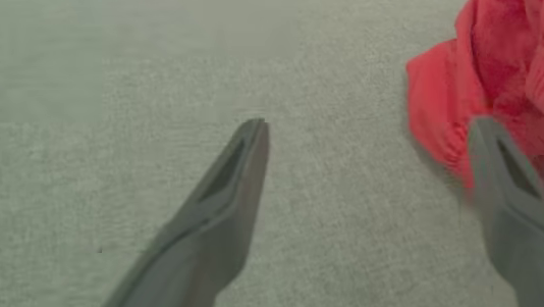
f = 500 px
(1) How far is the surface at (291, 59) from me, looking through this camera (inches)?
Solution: 11.0
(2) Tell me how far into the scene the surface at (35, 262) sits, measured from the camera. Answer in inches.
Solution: 7.5
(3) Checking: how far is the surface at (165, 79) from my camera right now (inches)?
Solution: 10.5
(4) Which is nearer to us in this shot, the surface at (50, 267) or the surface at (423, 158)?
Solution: surface at (50, 267)
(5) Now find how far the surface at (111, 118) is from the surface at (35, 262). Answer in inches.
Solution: 3.0
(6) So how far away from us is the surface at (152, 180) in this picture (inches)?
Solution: 8.5
